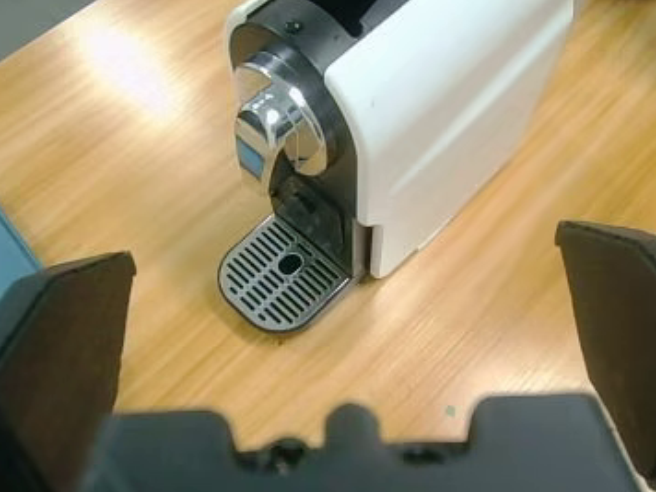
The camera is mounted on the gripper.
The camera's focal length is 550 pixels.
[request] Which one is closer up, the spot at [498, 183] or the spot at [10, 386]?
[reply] spot at [10, 386]
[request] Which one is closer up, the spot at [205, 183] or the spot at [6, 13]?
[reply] spot at [205, 183]
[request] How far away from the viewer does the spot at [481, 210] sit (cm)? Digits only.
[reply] 45.4
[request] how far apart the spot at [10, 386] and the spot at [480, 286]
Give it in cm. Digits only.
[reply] 38.2
